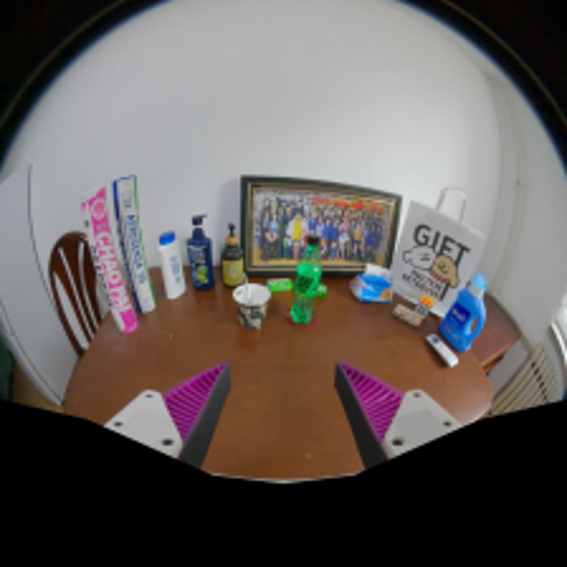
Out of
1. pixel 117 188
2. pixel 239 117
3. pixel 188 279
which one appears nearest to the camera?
pixel 117 188

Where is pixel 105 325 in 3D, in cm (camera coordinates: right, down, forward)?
(-54.9, 13.0, 49.9)

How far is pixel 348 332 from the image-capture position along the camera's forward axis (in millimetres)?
597

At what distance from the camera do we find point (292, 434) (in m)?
0.34

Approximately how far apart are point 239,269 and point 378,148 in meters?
0.70

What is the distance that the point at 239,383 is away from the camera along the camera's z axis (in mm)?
436

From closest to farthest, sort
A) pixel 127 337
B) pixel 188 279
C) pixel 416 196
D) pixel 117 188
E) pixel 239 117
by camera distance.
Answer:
pixel 117 188 → pixel 127 337 → pixel 239 117 → pixel 188 279 → pixel 416 196

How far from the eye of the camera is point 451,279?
1.969ft

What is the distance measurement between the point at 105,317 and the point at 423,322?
1064mm

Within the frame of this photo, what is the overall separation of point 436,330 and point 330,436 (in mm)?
530

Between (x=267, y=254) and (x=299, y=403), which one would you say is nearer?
(x=299, y=403)

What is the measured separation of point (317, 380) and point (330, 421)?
4.13 inches

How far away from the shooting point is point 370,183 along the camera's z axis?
0.77 metres

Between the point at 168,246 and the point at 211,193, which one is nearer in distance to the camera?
the point at 168,246

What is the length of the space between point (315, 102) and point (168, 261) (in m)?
0.72

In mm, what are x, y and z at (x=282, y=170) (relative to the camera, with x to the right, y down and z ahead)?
(-6, -390, 704)

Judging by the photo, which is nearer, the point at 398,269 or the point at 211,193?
the point at 211,193

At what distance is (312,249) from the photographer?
1.638 feet

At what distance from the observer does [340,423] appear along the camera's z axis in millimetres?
364

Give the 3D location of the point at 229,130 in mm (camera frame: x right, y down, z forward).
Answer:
(-183, -510, 594)

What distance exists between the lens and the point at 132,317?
0.51 metres

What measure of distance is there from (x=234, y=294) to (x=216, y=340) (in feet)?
0.41

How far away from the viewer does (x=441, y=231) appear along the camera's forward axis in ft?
1.93
